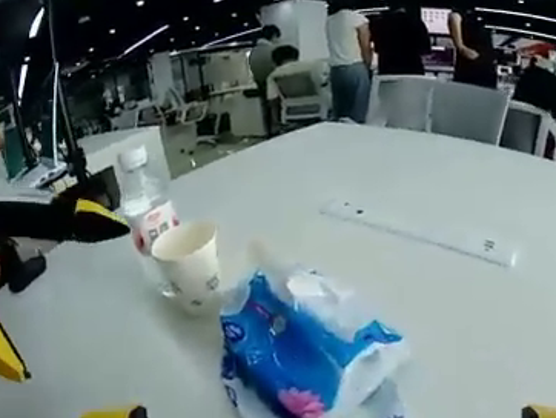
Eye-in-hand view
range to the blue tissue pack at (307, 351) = 8.1 inches.
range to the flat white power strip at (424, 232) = 16.5 inches.
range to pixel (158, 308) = 14.2 inches.
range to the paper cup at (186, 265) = 12.0 inches.
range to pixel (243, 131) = 170.6 inches.
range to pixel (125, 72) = 175.6 inches.
